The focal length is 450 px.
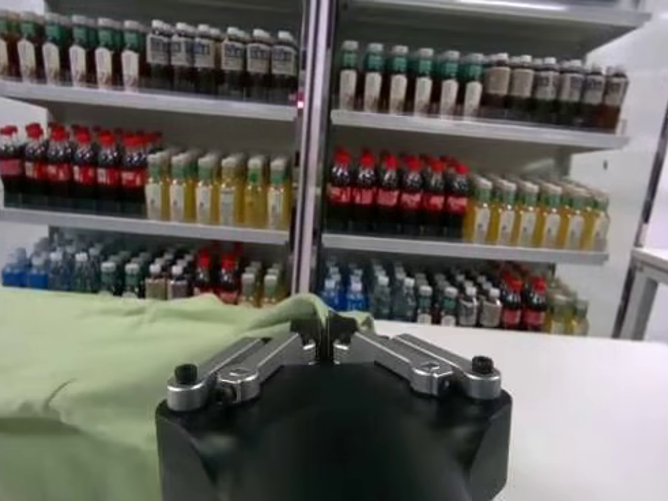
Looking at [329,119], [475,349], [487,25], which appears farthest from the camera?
[487,25]

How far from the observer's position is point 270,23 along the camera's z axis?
1481 millimetres

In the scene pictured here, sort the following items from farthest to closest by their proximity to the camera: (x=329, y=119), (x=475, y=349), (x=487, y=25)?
1. (x=487, y=25)
2. (x=329, y=119)
3. (x=475, y=349)

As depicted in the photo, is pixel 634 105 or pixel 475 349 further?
pixel 634 105

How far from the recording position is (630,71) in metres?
1.34

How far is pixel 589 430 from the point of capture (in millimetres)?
366

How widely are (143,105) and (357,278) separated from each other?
80.6cm

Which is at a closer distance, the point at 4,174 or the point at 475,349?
the point at 475,349

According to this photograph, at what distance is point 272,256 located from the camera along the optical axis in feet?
5.17

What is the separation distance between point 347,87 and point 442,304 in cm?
70.1

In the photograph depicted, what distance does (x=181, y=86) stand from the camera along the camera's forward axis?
1.31 m

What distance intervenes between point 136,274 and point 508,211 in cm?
113.4

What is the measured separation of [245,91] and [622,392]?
3.946ft

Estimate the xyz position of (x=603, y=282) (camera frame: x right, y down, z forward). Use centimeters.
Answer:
(87.9, 10.5, 146.0)

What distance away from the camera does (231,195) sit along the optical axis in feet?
4.35

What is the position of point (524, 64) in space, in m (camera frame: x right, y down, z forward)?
(0.550, -0.536, 1.301)

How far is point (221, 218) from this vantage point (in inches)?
52.78

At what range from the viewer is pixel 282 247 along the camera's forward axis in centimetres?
157.0

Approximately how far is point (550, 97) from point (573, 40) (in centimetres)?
31.7

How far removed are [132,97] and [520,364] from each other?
122.5 centimetres

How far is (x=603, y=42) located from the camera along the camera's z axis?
1.47 meters

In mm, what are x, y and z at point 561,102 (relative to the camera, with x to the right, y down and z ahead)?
(670, -435, 1327)
